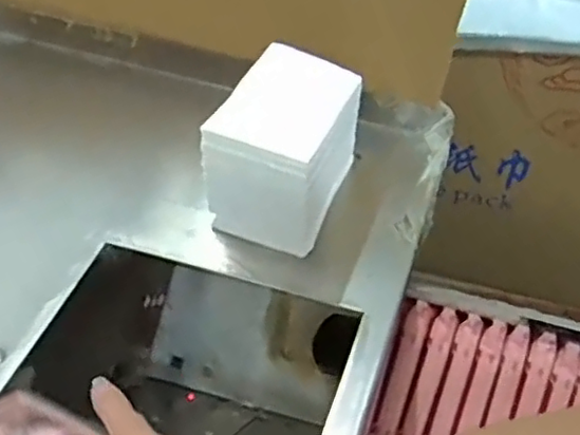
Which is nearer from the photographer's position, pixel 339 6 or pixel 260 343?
pixel 339 6

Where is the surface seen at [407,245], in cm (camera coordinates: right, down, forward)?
(8.0, 1.9, 44.9)

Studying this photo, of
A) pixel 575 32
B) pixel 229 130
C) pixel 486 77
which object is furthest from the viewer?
pixel 486 77

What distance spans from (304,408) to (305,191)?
0.725 feet

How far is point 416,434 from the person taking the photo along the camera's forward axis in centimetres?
44.1

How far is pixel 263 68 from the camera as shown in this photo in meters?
0.436

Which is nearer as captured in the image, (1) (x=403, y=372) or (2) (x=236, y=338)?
(1) (x=403, y=372)

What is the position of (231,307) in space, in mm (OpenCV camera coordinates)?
(-45, 73, 558)

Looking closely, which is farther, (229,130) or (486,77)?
(486,77)

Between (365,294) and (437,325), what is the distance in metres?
0.060

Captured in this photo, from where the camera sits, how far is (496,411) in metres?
0.430

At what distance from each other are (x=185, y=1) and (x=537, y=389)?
38.0 cm

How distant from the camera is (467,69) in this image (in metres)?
0.586

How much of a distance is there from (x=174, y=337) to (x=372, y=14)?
1.004 feet

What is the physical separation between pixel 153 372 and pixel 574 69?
43.6 cm

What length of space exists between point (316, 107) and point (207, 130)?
0.070 metres

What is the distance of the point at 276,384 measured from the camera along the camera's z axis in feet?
1.793

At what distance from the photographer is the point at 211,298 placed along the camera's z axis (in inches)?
22.18

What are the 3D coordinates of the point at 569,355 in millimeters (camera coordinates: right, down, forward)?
(186, 92, 425)

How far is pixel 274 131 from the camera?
0.399 m

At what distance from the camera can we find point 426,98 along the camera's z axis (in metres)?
0.493

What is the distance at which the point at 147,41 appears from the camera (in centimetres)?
55.6

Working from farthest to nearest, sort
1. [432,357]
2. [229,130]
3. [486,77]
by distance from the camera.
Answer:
[486,77], [432,357], [229,130]
